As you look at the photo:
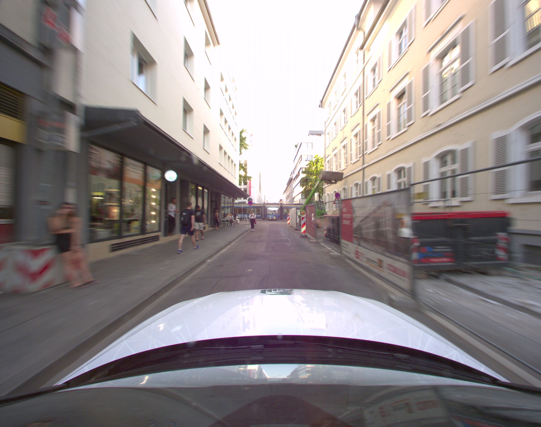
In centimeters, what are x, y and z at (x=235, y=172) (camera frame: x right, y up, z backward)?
(-483, 487, -2507)

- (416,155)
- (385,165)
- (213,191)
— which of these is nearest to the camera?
(416,155)

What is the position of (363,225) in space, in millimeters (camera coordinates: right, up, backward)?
(2263, -334, -5146)

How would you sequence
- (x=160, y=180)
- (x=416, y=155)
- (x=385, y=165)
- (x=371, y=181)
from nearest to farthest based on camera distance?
(x=160, y=180), (x=416, y=155), (x=385, y=165), (x=371, y=181)

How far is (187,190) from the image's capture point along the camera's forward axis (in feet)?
37.7

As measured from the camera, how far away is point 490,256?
479 cm

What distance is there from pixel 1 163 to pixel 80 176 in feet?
4.51

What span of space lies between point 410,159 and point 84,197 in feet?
42.1

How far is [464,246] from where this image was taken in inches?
188

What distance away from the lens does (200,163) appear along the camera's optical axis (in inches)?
365

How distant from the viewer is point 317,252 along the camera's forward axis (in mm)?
7778

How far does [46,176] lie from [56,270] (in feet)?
5.76

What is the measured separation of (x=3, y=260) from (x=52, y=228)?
2.67 feet

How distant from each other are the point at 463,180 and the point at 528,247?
266 centimetres

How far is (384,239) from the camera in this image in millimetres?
4178

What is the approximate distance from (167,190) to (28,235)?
534 cm

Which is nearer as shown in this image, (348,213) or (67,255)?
(67,255)

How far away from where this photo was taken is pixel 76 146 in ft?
13.8

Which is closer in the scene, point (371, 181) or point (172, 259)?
point (172, 259)

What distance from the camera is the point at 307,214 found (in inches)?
518

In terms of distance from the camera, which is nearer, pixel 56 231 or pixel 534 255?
pixel 56 231

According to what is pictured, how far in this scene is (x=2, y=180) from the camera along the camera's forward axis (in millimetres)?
3735

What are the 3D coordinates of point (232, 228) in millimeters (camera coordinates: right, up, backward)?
(-3513, -1354, -17094)
